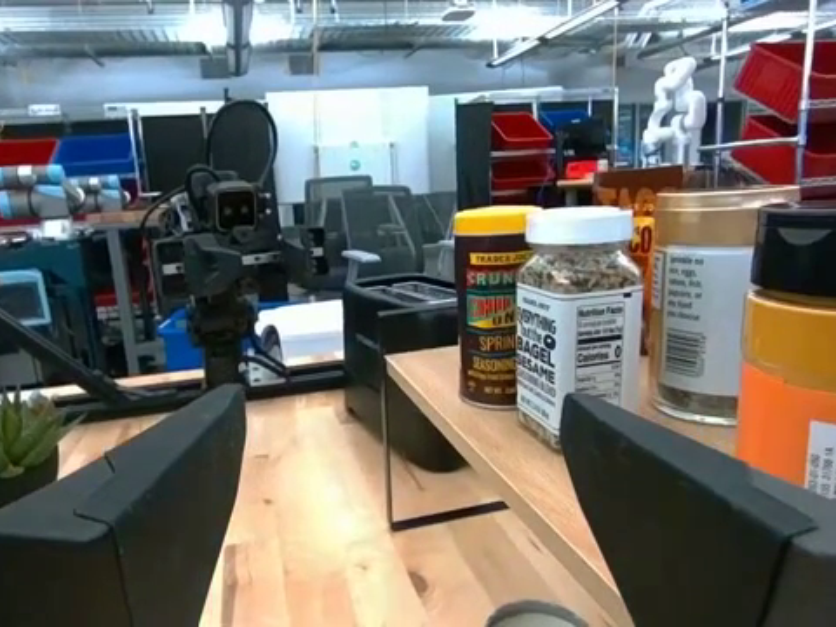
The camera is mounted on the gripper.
Is the gripper going to be short of the tan-lidded jar at column 706, row 220 even after moving 8.4 cm in the direction it points?
A) Yes
B) No
=> A) Yes
gripper pushed 2 cm where it points... still short of the dark cap?
A) No
B) Yes
=> B) Yes
Does the tan-lidded jar at column 706, row 220 lie on the left-hand or right-hand side of the gripper?
A) left
B) right
=> B) right
Quick check: fingertips to the barcode label at column 683, row 359, along the approach axis, how far?
A) 7.0 cm
B) 15.2 cm
=> B) 15.2 cm
Does the robot need to move its hand up or down, as its camera sees things, to point at the dark cap?
A) down
B) up
=> B) up
how far left or right do the fingers have to go to be in line with the barcode label at column 683, row 359
A) 14.8 cm left
B) 14.8 cm right
=> B) 14.8 cm right
lateral offset of the dark cap from the gripper fingers?
A) 10.1 cm left
B) 10.1 cm right
=> B) 10.1 cm right
